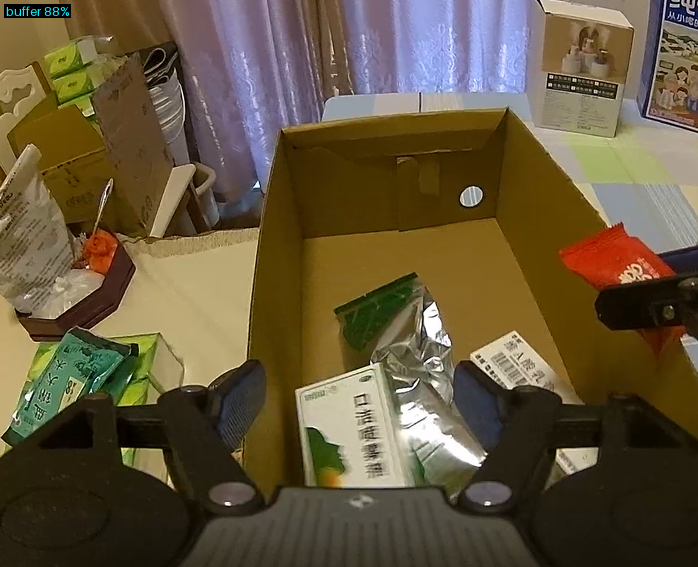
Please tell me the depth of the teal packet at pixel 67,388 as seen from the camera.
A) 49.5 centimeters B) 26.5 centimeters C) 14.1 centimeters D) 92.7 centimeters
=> A)
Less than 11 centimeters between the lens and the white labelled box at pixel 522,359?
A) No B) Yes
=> A)
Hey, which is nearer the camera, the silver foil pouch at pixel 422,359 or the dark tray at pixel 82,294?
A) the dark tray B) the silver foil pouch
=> B)
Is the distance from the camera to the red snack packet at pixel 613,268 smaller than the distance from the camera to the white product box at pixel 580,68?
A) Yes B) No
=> A)
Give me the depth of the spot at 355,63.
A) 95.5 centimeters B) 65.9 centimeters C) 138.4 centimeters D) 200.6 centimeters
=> C)
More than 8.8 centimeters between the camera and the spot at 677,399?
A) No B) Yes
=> B)
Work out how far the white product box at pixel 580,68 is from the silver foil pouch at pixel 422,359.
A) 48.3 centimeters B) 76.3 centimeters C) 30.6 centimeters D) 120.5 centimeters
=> A)
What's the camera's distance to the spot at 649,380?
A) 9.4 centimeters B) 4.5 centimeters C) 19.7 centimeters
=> C)
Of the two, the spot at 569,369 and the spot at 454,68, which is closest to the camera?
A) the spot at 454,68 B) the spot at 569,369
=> B)
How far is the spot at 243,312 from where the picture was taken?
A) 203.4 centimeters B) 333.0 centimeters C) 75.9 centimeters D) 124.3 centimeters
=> C)
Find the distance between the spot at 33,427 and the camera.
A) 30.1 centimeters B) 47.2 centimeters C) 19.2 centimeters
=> B)
